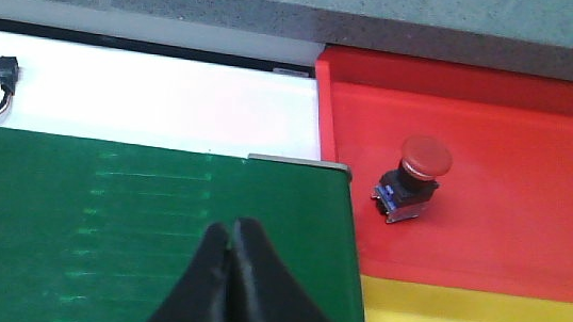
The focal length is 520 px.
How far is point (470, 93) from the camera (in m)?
0.550
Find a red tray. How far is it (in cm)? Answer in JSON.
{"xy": [493, 231], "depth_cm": 45.2}
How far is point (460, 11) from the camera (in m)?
0.506
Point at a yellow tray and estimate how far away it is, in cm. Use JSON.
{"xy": [415, 320], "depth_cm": 38.9}
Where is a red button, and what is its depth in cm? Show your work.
Position in the image: (427, 158)
Edge pixels: (403, 157), (451, 157)
Size in the image = 451 - 403 = 48 px
Actual size ≈ 3.6 cm
Depth = focal length * actual size / size in the image = 520 * 3.6 / 48 = 39.0 cm
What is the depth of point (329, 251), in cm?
34.4
